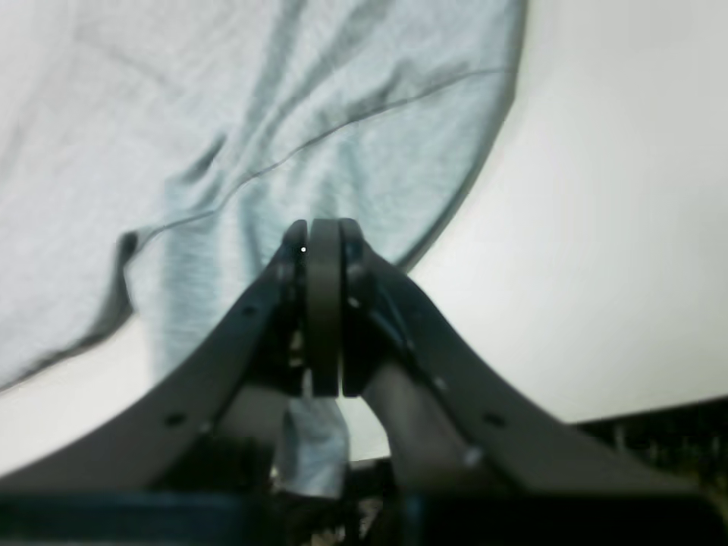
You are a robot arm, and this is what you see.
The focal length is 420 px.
Which is the closer of the two, point (x=201, y=199) or point (x=470, y=59)? Use a full sentence. Checking point (x=201, y=199) against point (x=470, y=59), the one with less depth is point (x=470, y=59).
What's the distance from my viewpoint to point (x=118, y=287)? A rough figure will do. Use a full sentence. Point (x=118, y=287) lies at roughly 0.28 metres from the camera.
Point (x=536, y=362) or point (x=1, y=311): which one is farther away from the camera? Use a full sentence. Depth comparison of point (x=536, y=362) and point (x=1, y=311): the farther is point (x=1, y=311).
If I'm looking through this camera, how far away is point (x=26, y=202)? A rough figure will do. Use a full sentence. In this image, the depth of point (x=26, y=202) is roughly 0.33 metres.
Give the depth of point (x=23, y=384) relative to the camera. A rough figure will do. Use a full sentence. From the lens, point (x=23, y=384) is about 0.28 metres away.
Point (x=201, y=199) to point (x=118, y=287), how far? A rough figure will do. Use a full sentence. From point (x=201, y=199) to point (x=118, y=287) it is 0.08 metres.
